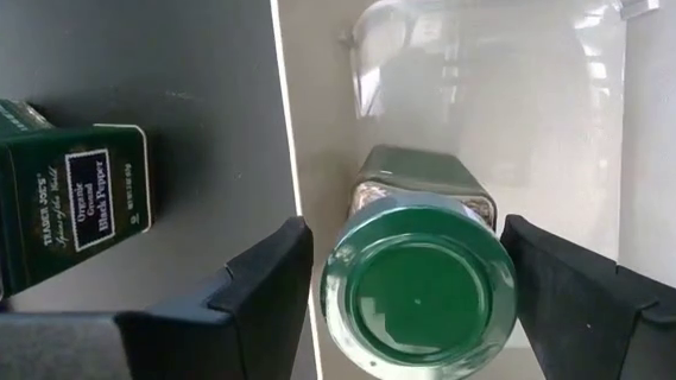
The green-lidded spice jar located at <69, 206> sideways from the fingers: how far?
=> 0.136 m left to line up with the green-lidded spice jar located at <69, 206>.
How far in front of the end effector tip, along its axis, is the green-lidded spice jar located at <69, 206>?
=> Around 0.047 m to go.
